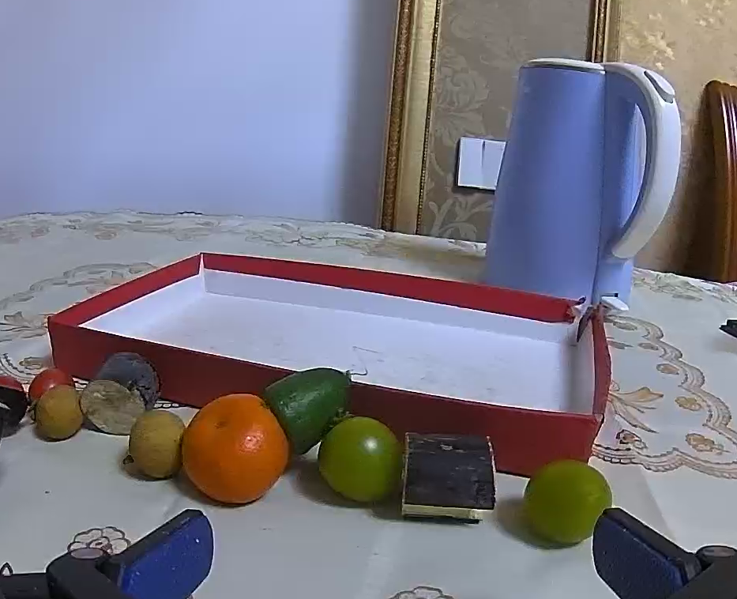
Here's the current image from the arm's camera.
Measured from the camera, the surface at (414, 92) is 98 cm away.
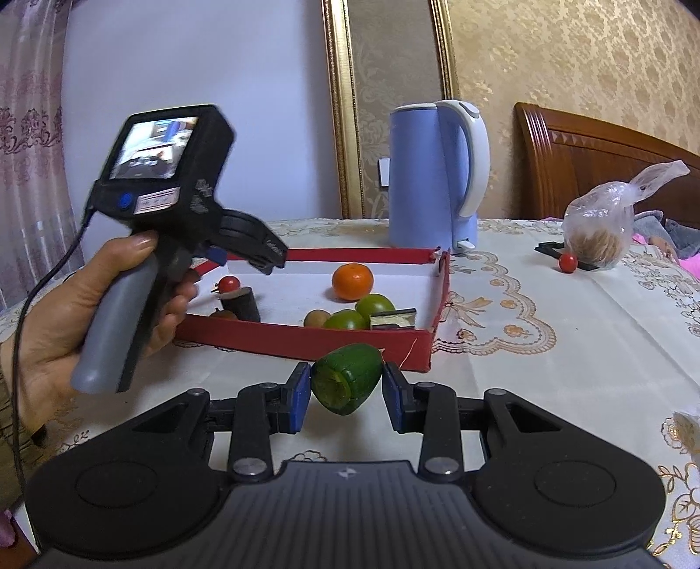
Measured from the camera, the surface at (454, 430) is 7 cm away.
